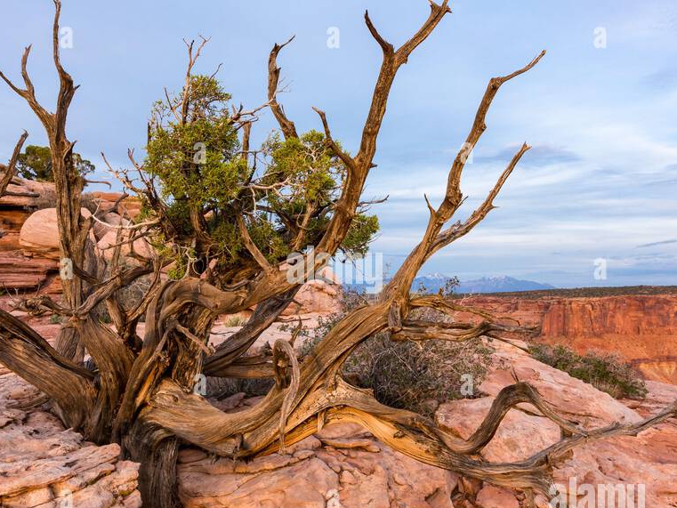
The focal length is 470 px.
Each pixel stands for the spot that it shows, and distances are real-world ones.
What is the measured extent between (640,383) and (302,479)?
11.3 metres

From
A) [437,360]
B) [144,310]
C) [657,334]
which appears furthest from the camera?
[657,334]

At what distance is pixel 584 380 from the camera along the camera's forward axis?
39.8ft

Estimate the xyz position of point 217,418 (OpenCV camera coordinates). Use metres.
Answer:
(-1.39, 1.90, 5.16)

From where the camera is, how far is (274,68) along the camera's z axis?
477 cm

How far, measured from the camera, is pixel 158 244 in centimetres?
680

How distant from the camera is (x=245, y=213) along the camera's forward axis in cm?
673

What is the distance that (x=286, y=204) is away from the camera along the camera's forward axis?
6.33 metres

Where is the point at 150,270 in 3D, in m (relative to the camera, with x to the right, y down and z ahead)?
(-2.35, 0.23, 5.87)

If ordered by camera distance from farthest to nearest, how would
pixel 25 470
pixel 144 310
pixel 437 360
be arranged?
pixel 437 360
pixel 144 310
pixel 25 470

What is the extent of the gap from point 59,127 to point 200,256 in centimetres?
234

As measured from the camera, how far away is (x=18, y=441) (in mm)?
4610

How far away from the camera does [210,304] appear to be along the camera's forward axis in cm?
545

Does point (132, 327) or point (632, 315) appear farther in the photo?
point (632, 315)

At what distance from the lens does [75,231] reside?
19.0ft

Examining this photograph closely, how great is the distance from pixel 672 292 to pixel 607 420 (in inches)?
2214

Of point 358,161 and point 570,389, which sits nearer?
point 358,161

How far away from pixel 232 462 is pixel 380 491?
179 centimetres

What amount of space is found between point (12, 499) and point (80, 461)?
704 mm

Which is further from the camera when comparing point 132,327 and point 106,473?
point 132,327

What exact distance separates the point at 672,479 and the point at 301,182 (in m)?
6.35

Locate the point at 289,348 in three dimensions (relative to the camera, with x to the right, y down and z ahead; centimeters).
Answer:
(-46, 89, 428)

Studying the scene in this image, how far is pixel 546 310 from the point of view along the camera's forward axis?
48.4 m
